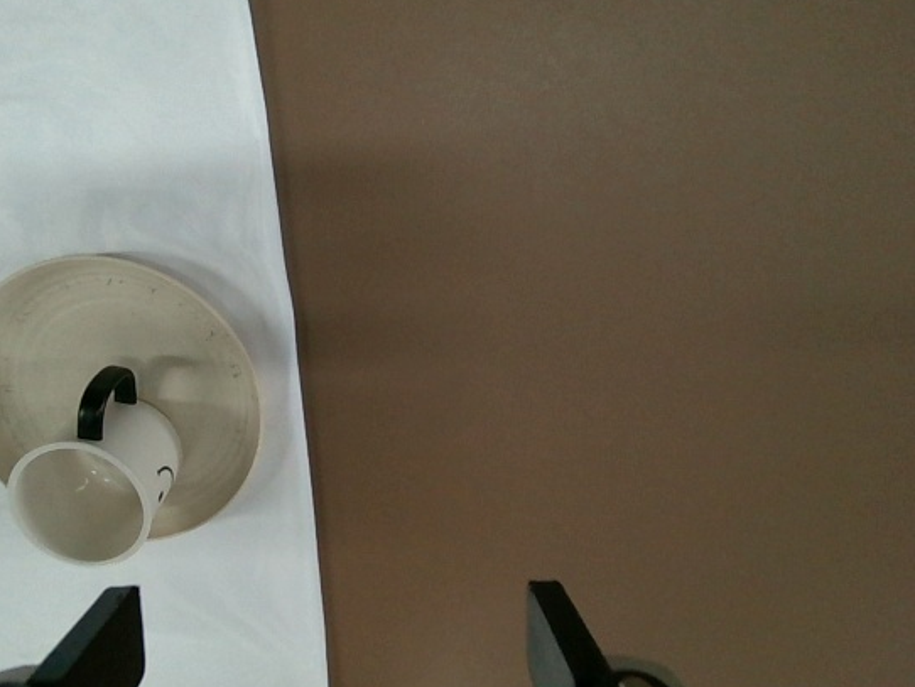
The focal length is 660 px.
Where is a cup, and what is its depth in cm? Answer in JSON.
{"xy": [88, 493], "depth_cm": 50.4}
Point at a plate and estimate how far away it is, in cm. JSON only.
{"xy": [73, 316], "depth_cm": 47.6}
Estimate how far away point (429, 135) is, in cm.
43.1
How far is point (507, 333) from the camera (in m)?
0.471
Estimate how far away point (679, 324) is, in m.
0.463
